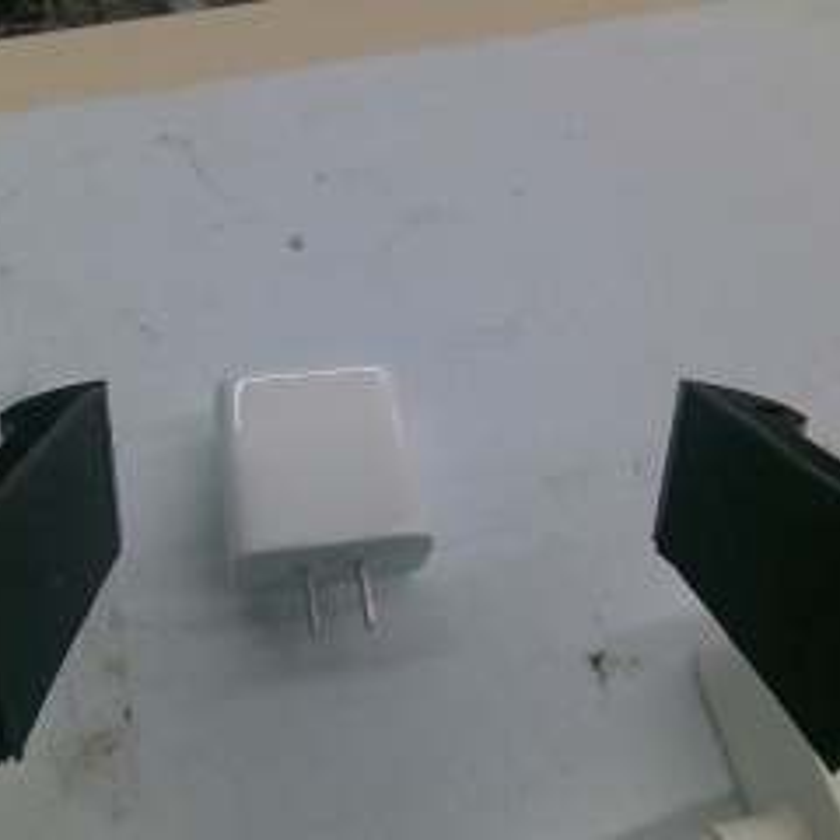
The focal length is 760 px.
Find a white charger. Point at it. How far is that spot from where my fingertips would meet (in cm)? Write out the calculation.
Where the fingertips would meet: pixel (387, 470), depth ≈ 11.4 cm
White charger: pixel (323, 470), depth ≈ 17.5 cm
Forward = object depth - fingertip depth = 17.5 - 11.4 = 6.1 cm
Right of the fingertips ≈ -0.9 cm
Down from the fingertips ≈ 0.4 cm
Distance = sqrt(forward^2 + right^2 + down^2) = sqrt(6.1^2 + (-0.9)^2 + 0.4^2) = 6.2 cm
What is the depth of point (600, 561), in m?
0.197
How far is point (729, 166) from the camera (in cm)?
28.7
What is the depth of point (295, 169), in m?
0.272
